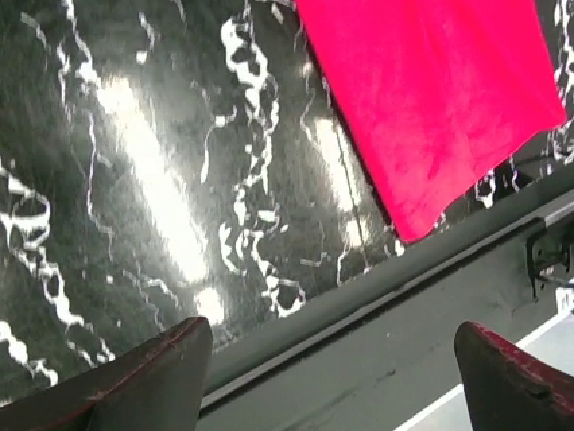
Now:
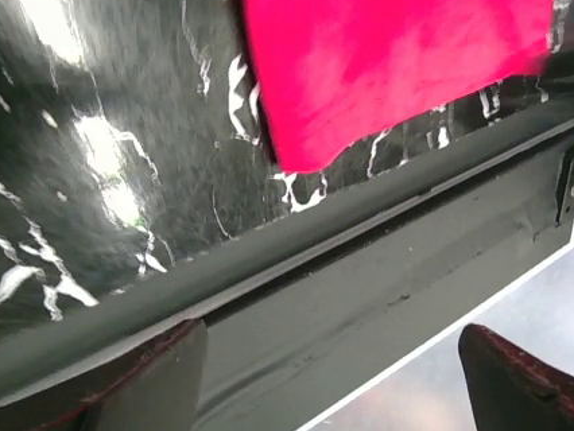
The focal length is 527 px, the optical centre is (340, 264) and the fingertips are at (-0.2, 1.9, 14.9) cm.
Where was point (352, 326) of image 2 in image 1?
[347, 399]
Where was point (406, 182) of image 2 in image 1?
[379, 282]
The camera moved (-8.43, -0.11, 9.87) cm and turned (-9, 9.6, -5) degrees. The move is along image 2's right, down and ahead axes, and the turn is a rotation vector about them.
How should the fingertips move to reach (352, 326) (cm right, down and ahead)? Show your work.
Same point in image 1: (347, 399)
Lens distortion: small
Corrected for the turn = (347, 399) rotated by (9, -9.6, 5) degrees = (251, 311)
Shift in x = 251 - 352 = -101 px
Pixels from centre = 251 - 340 = -89 px
Depth = (focal length × move right - pixels from centre × move ahead) / shift = (527 × (-8.43) - (-89) × 9.87) / (-101) = (-4442.61 - (-878.43)) / (-101) = -3564.18 / (-101) = 35.3 cm
Right of the camera = (x - centre x) × depth / focal length = (352 - 340) × 35.3 / 527 = 0.8 cm
Down from the camera = (y - centre y) × depth / focal length = (326 - 264) × 35.3 / 527 = 4.2 cm
Offset = (right, down, depth) - fingertips = (0.8, 4.2, 35.3) - (-0.2, 1.9, 14.9) = (1.0, 2.3, 20.4) cm
Between the fingers? no
